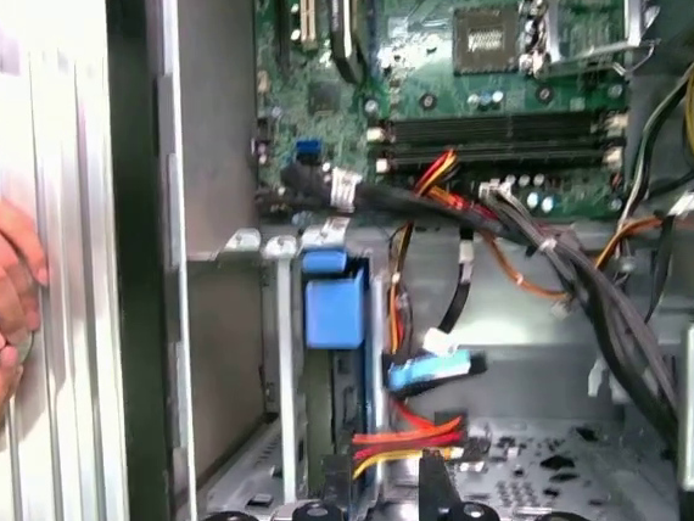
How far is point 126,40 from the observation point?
0.190m

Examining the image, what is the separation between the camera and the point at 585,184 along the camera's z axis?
1.019ft

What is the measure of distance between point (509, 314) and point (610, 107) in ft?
0.486

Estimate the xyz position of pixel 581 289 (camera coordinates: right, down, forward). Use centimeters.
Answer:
(12.1, 1.5, 24.7)

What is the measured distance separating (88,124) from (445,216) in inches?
11.73

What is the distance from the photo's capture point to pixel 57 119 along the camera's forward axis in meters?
0.391

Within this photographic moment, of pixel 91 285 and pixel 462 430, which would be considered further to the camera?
pixel 91 285

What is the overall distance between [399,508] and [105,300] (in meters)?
0.288

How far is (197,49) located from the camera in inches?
10.35

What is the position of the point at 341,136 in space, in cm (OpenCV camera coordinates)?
(-0.4, -8.5, 33.5)

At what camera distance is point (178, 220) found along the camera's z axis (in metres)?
0.195

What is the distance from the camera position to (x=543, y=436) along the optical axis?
32.7 cm

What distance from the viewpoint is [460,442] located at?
21.2 cm

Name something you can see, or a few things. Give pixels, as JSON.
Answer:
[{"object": "blue-ended wire", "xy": [430, 371]}]

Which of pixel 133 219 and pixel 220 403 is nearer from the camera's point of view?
pixel 133 219

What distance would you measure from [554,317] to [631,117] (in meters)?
0.140

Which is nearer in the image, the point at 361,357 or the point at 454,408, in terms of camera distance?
the point at 361,357

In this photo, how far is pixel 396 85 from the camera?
327 mm
